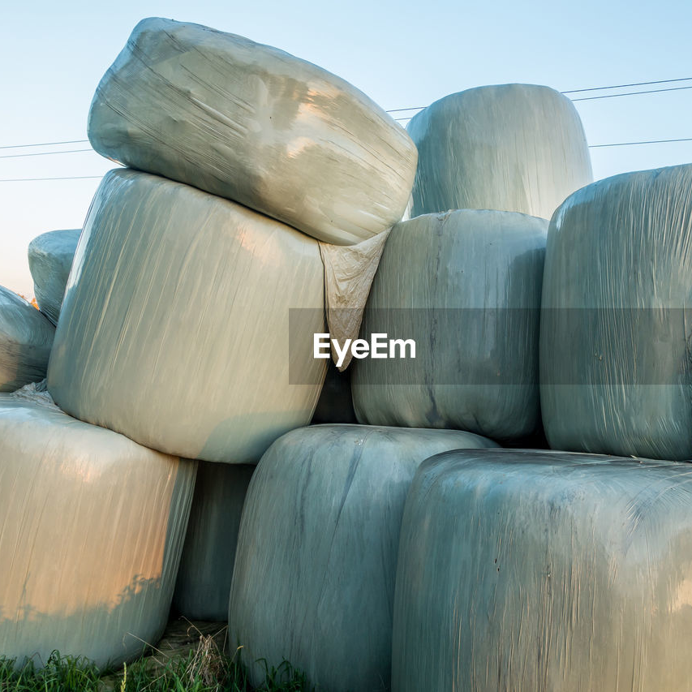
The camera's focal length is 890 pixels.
- depth at the white plastic wrap at <252, 130>: 3.69 m
